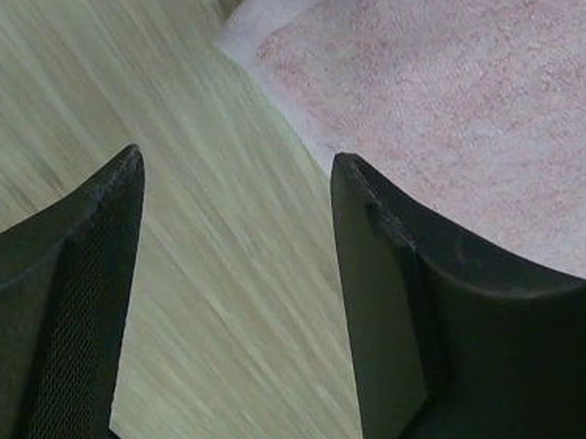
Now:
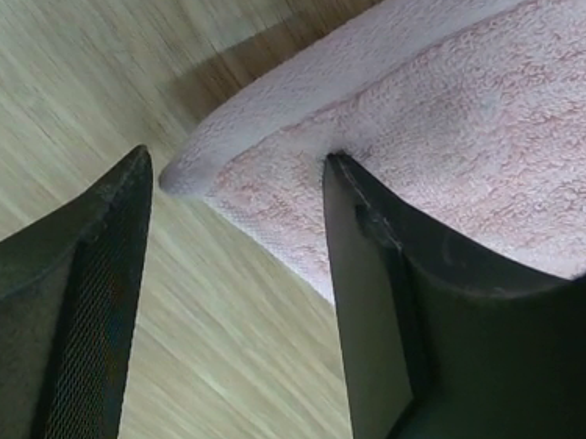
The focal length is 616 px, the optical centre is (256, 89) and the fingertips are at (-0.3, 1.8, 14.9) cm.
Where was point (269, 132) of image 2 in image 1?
[301, 6]
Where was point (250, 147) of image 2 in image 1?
[284, 21]
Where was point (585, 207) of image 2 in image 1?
[558, 87]
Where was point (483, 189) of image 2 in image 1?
[476, 73]
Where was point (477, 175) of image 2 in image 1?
[471, 58]
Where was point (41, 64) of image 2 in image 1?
out of view
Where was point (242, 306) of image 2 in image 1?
[253, 208]
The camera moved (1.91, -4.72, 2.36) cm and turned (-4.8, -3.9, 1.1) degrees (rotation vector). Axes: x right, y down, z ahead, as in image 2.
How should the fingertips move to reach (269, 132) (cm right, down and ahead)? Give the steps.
In image 1: (301, 6)
Lens distortion: small
Without the rotation = (301, 6) rotated by (4.8, 3.9, -1.1) degrees = (342, -49)
Shift in y = -49 - 132 = -181 px
Pixels from centre = -49 - 89 = -138 px
Depth = (focal length * move down - pixels from centre * move ahead) / shift = (616 * (-4.72) - (-138) * 2.36) / (-181) = (-2907.52 - (-325.68)) / (-181) = -2581.84 / (-181) = 14.3 cm
Right of the camera = (x - centre x) * depth / focal length = (269 - 256) * 14.3 / 616 = 0.3 cm
Down from the camera = (y - centre y) * depth / focal length = (132 - 89) * 14.3 / 616 = 1.0 cm
Offset = (right, down, depth) - fingertips = (0.3, 1.0, 14.3) - (-0.3, 1.8, 14.9) = (0.6, -0.8, -0.6) cm
Would closing now pinch that exact spot? maybe
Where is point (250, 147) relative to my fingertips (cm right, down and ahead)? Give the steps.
In image 1: (284, 21)
Lens distortion: small
Without the rotation = (284, 21) rotated by (4.8, 3.9, -1.1) degrees = (325, -33)
Shift in y = -33 - 147 = -180 px
Pixels from centre = -33 - 89 = -122 px
Depth = (focal length * move down - pixels from centre * move ahead) / shift = (616 * (-4.72) - (-122) * 2.36) / (-180) = (-2907.52 - (-287.92)) / (-180) = -2619.6 / (-180) = 14.6 cm
Right of the camera = (x - centre x) * depth / focal length = (250 - 256) * 14.6 / 616 = -0.1 cm
Down from the camera = (y - centre y) * depth / focal length = (147 - 89) * 14.6 / 616 = 1.4 cm
Offset = (right, down, depth) - fingertips = (-0.1, 1.4, 14.6) - (-0.3, 1.8, 14.9) = (0.2, -0.4, -0.3) cm
Would closing now pinch that exact spot? yes
